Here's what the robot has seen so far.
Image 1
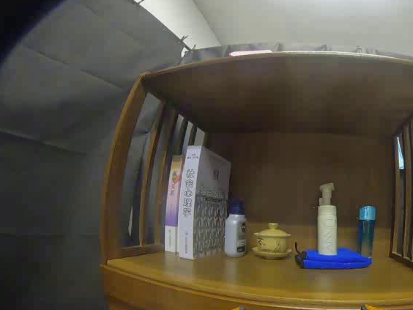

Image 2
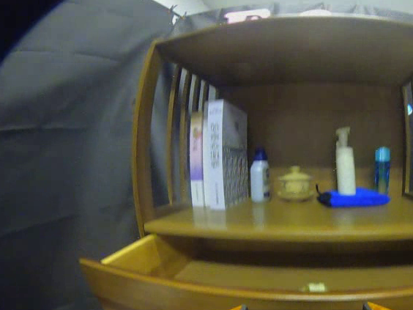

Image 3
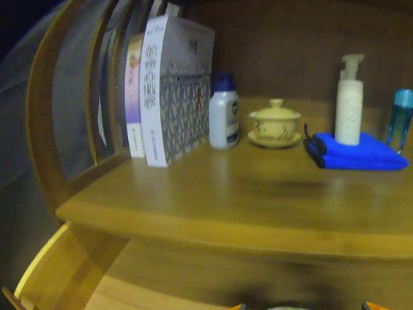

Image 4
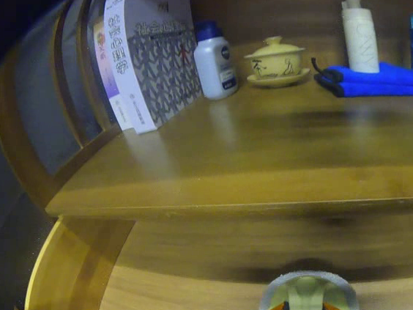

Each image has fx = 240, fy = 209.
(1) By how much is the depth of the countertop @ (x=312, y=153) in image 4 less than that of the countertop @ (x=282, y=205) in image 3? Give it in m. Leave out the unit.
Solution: 0.071
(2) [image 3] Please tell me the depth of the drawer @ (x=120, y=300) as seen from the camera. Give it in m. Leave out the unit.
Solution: 0.243
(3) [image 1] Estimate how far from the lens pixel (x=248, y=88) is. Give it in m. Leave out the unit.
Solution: 0.446
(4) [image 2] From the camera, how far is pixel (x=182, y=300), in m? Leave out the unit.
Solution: 0.158
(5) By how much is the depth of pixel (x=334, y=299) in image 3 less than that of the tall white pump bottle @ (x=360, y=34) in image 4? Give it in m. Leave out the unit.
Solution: 0.058
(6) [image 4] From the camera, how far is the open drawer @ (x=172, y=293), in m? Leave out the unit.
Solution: 0.205
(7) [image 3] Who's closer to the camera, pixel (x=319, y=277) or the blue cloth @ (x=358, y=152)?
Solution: pixel (x=319, y=277)
